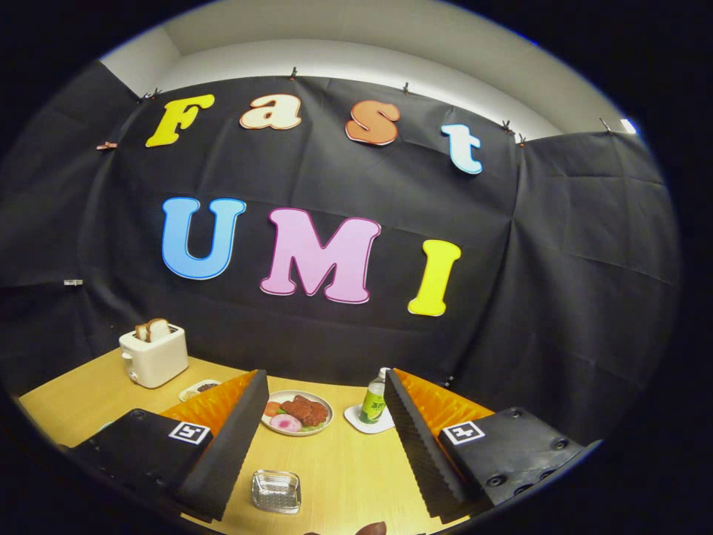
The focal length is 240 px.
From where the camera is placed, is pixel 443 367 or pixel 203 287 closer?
pixel 203 287

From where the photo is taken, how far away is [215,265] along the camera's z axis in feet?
2.40

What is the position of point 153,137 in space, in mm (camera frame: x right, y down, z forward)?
(-850, -675, 618)

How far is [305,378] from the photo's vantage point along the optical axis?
814mm

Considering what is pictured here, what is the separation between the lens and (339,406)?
59.1 centimetres

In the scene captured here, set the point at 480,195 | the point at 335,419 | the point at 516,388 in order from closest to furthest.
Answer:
the point at 335,419 → the point at 516,388 → the point at 480,195

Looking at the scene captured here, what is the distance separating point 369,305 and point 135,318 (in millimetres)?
967

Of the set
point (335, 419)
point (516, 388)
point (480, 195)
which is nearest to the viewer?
point (335, 419)

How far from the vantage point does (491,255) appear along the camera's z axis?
35.20 inches

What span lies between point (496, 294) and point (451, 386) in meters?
0.52

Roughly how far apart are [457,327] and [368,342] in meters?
0.38

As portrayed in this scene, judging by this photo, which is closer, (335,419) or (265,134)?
(335,419)

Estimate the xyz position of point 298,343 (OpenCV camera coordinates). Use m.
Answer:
(-0.199, 0.308, 0.803)

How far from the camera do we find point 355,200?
2.623 feet

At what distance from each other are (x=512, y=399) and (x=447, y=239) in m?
0.75

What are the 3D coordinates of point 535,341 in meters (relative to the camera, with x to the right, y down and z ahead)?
(0.657, 0.289, 0.662)

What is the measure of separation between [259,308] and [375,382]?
0.48 metres

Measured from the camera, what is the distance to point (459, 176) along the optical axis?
0.84 meters

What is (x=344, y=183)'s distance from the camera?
2.589ft

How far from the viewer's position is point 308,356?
0.81 meters

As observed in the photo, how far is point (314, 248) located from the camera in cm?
78.8

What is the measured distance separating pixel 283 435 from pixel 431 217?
0.90m

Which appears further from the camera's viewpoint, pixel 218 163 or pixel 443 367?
pixel 443 367
